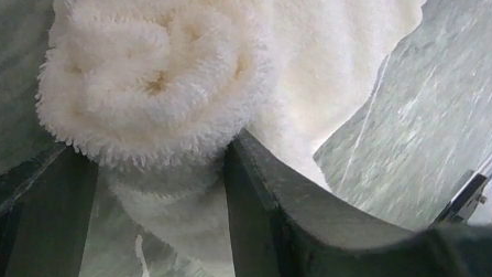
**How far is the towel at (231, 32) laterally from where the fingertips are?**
Right by 2.1 cm

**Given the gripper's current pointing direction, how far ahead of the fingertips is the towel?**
1.2 cm

